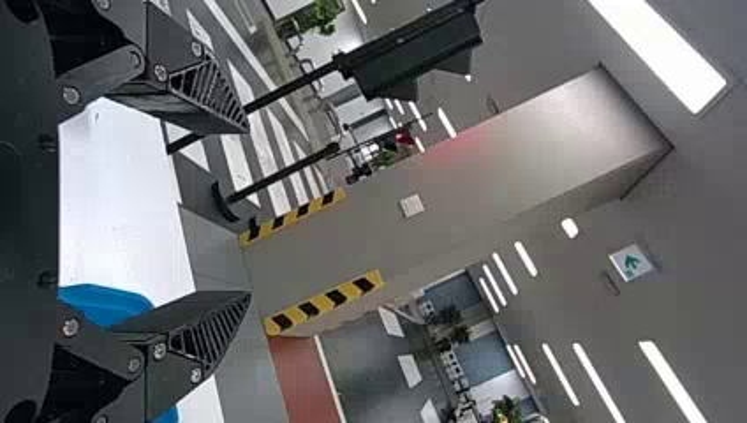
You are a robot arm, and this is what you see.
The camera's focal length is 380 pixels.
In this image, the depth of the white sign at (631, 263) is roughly 2.919 m.
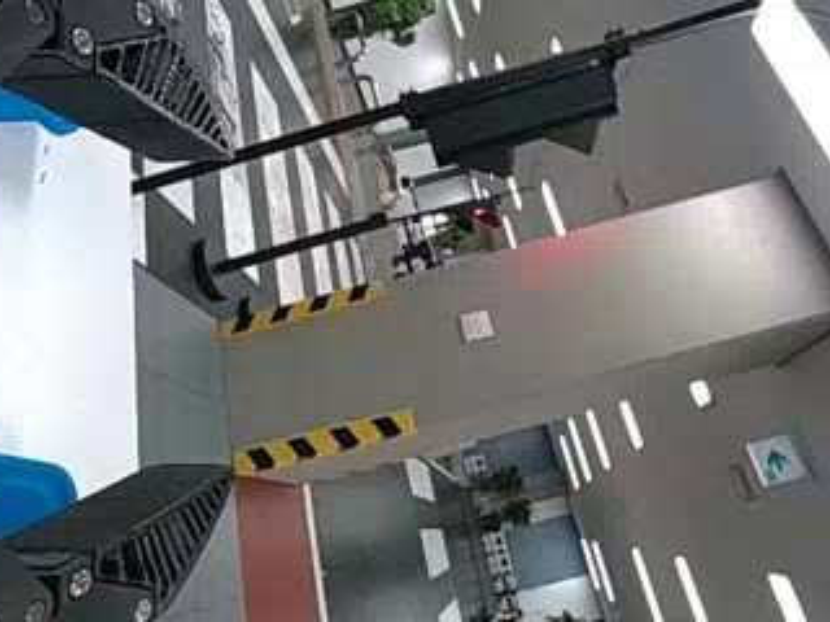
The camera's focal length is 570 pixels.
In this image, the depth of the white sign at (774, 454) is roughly 2.973 m.
